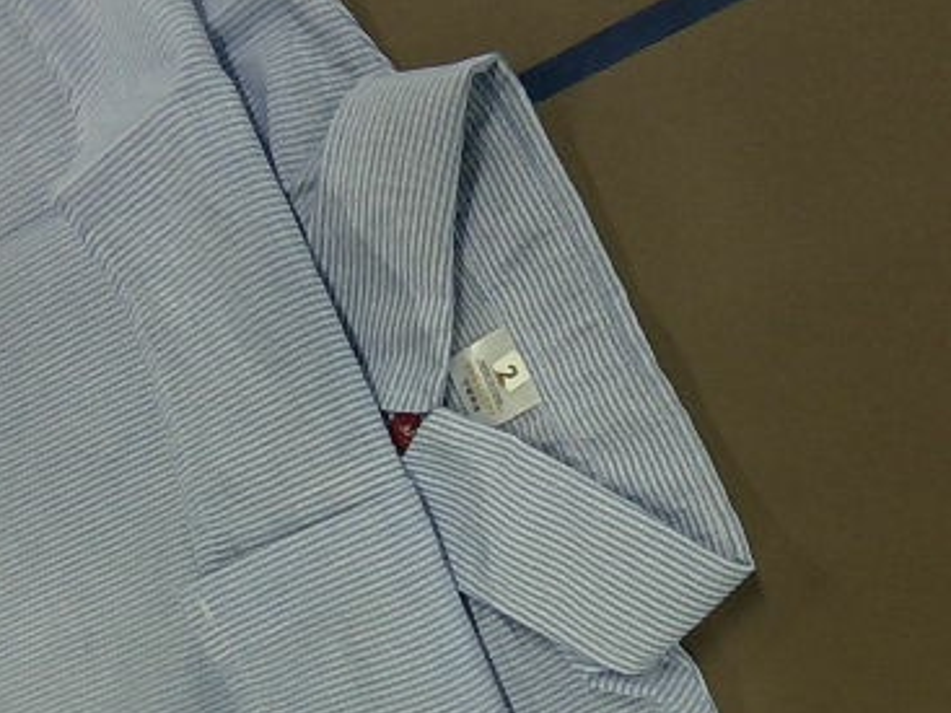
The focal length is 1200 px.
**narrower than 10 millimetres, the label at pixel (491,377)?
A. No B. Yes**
A

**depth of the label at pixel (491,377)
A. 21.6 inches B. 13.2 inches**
B

